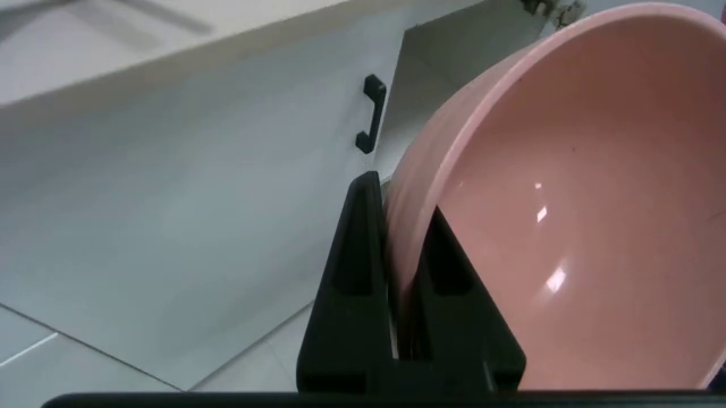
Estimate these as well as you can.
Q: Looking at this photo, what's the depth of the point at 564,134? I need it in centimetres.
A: 14.2 cm
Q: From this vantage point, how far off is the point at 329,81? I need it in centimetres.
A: 33.5 cm
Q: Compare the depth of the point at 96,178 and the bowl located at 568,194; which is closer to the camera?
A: The bowl located at 568,194
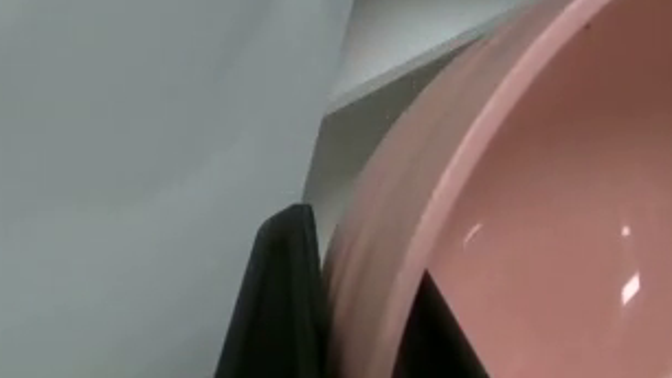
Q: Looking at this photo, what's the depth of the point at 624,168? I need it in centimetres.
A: 15.4 cm
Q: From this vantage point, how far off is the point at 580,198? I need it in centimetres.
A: 15.4 cm
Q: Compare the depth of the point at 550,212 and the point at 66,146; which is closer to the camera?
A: The point at 550,212
